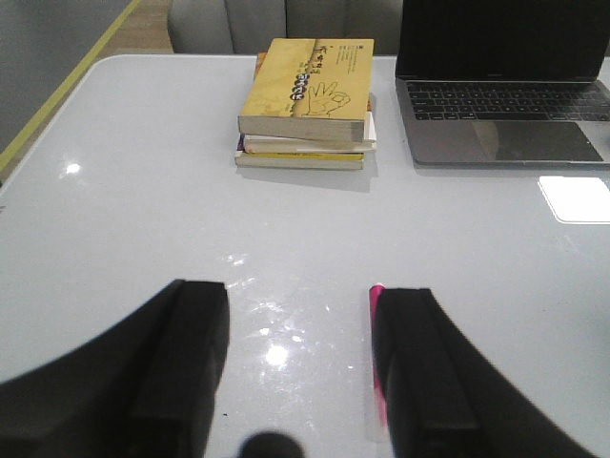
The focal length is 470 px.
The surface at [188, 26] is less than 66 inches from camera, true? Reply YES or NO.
YES
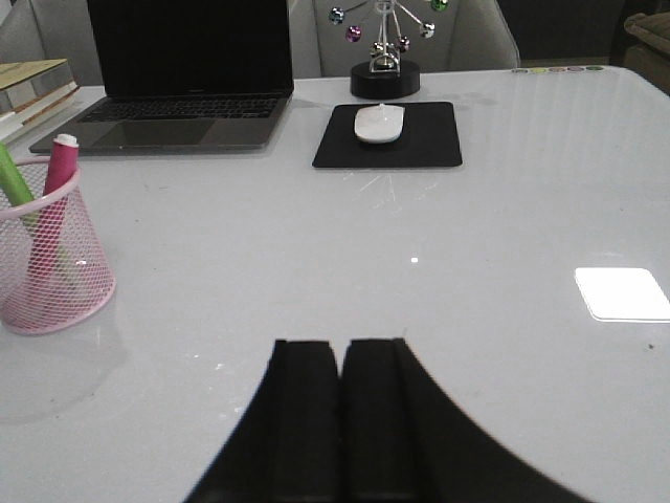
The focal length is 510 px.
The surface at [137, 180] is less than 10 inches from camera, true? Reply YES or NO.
NO
